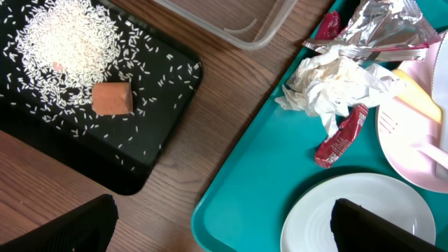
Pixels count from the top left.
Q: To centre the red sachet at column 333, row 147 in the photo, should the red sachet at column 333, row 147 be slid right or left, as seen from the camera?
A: left
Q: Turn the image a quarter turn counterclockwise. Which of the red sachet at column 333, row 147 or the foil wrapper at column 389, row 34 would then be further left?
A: the foil wrapper
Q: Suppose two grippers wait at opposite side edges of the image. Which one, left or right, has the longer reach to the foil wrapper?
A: left
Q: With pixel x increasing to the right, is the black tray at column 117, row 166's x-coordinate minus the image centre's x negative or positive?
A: negative
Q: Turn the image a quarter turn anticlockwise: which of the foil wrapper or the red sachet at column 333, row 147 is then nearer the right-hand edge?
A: the red sachet
